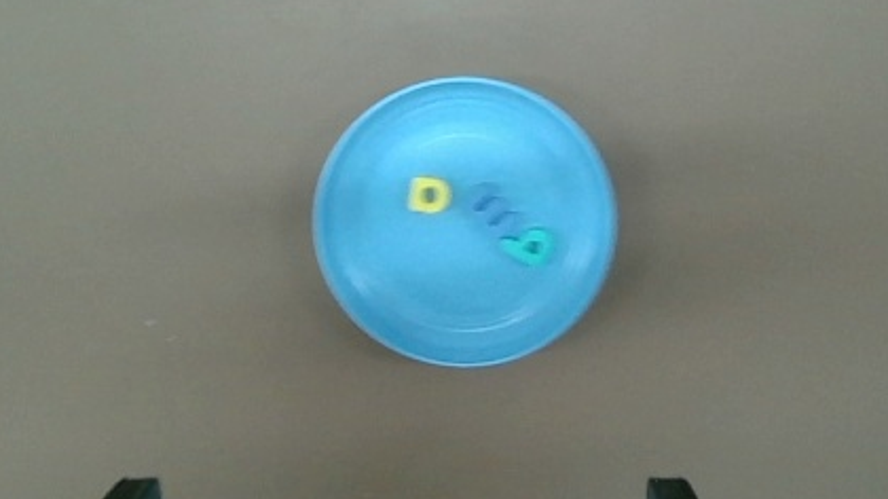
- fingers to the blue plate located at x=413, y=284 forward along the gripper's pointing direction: 402 mm
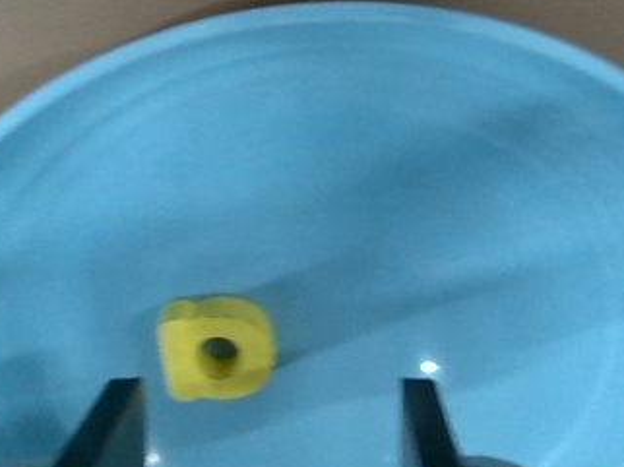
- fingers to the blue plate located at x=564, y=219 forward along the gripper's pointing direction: 5 mm
